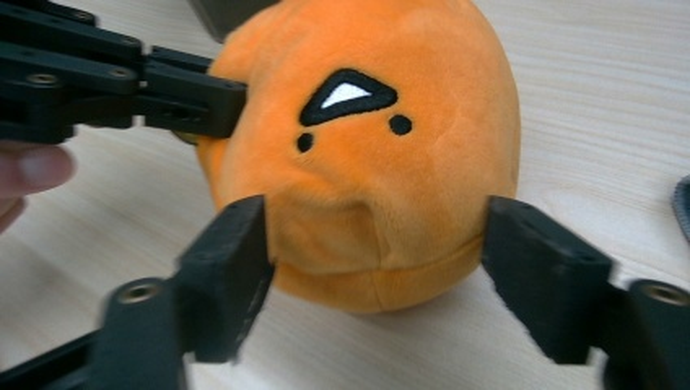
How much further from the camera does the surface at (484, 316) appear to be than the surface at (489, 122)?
1.7 in
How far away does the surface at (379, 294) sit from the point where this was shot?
4.9 in
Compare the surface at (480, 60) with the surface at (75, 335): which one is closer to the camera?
The surface at (480, 60)
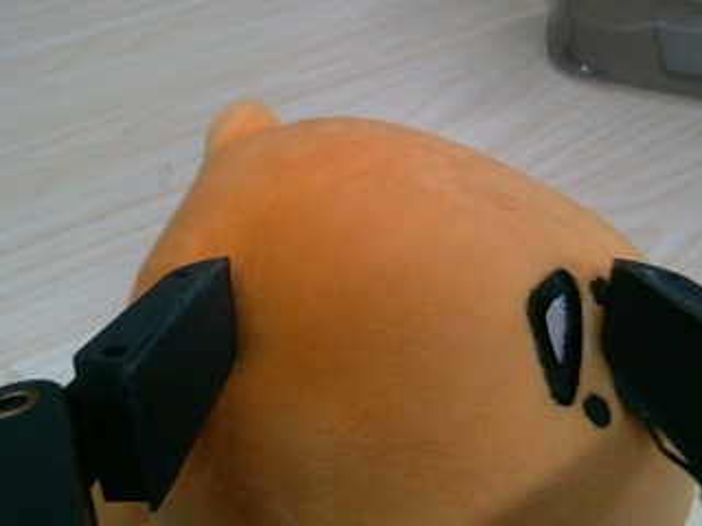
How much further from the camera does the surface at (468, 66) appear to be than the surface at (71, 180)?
2.1 in
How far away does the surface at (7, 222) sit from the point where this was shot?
8.6 in
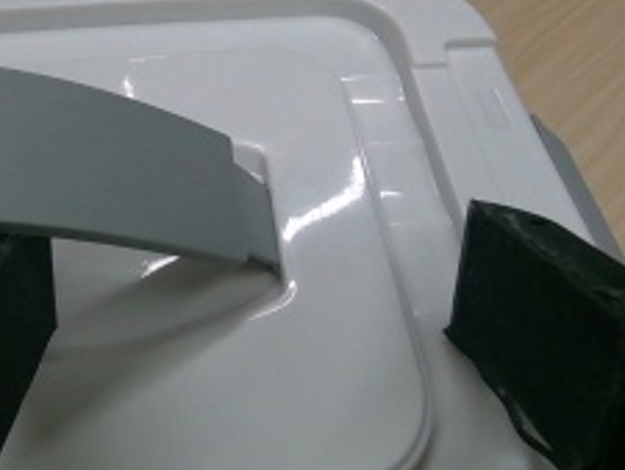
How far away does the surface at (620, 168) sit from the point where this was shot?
12.3 in
